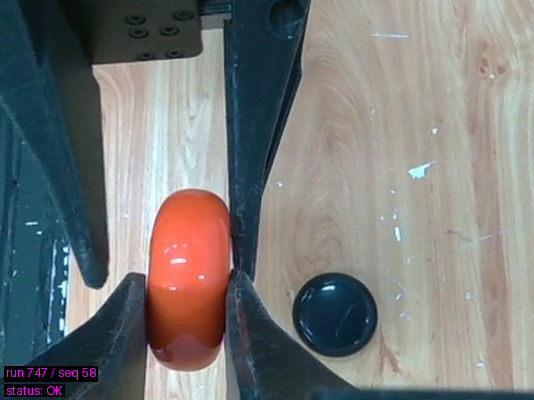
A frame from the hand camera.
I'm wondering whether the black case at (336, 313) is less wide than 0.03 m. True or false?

false

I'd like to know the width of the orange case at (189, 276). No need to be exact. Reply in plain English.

About 0.02 m, judging by the image.

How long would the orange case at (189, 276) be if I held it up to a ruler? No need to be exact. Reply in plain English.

Roughly 0.05 m at its longest.

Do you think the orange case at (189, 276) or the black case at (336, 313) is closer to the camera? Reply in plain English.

Looks like the orange case.

